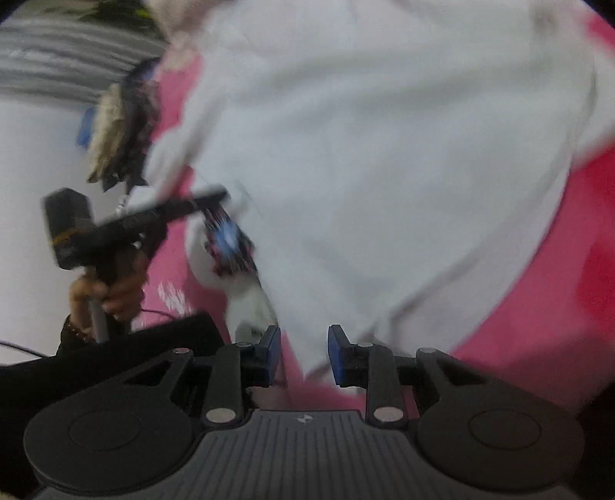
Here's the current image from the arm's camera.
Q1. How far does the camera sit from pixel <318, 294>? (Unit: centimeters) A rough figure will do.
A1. 22 centimetres

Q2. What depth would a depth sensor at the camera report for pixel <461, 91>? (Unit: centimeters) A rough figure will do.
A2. 14 centimetres

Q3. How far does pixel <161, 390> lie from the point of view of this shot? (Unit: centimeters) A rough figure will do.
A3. 6 centimetres

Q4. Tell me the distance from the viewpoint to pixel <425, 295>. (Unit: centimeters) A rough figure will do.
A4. 16 centimetres

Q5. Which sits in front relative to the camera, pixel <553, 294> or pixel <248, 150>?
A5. pixel <553, 294>

